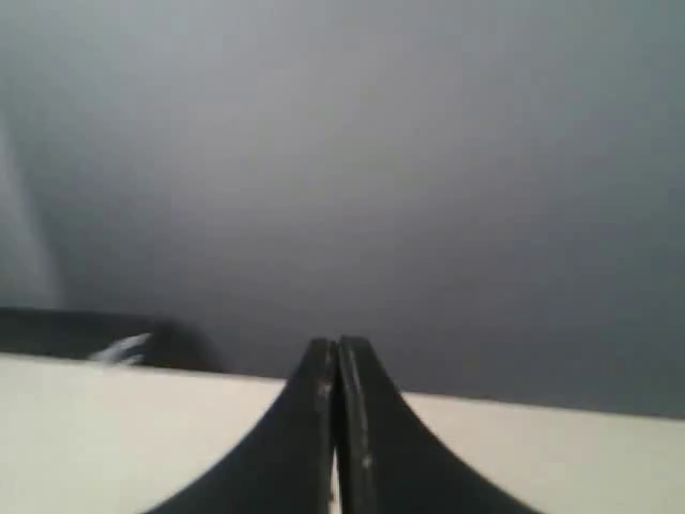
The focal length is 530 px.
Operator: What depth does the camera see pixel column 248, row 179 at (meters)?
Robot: 0.843 m
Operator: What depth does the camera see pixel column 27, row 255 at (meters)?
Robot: 1.102 m
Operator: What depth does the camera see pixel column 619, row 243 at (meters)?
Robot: 0.723 m
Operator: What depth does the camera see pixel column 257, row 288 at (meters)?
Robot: 0.956 m
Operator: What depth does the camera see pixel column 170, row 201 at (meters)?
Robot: 0.916 m
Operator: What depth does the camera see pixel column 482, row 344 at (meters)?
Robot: 0.875 m
